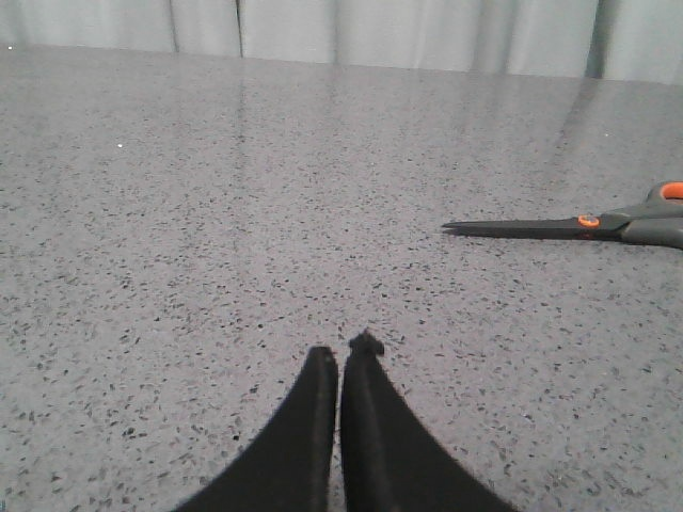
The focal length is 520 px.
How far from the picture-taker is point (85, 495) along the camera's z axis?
0.15 metres

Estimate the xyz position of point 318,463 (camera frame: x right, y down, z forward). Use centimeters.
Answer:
(-0.3, 3.1, 7.1)

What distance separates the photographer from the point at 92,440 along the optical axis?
0.535ft

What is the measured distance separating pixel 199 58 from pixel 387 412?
1.863 feet

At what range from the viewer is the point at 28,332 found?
0.20m

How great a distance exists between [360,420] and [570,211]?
0.896 ft

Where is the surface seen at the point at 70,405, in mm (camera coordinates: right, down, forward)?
(-89, 56, 173)

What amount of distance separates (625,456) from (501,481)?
4.4 cm

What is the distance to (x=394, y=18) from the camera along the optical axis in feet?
1.86

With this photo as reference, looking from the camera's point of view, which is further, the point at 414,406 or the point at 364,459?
the point at 414,406

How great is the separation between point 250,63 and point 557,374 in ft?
1.58

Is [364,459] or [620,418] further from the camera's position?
[620,418]

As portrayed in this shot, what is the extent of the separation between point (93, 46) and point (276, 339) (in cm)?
52.7

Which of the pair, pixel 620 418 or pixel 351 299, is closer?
pixel 620 418

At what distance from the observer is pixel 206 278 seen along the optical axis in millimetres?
237

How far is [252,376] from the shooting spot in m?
0.19

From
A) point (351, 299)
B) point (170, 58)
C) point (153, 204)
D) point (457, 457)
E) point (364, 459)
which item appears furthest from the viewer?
point (170, 58)

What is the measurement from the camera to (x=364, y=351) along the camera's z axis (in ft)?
0.36

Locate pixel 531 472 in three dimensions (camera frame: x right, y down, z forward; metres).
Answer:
(0.058, 0.072, 0.162)

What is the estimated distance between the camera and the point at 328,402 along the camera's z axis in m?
0.09

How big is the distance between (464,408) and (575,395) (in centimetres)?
4.2

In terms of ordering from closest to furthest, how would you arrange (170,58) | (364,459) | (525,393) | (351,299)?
1. (364,459)
2. (525,393)
3. (351,299)
4. (170,58)

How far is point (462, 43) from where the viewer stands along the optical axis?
576 mm
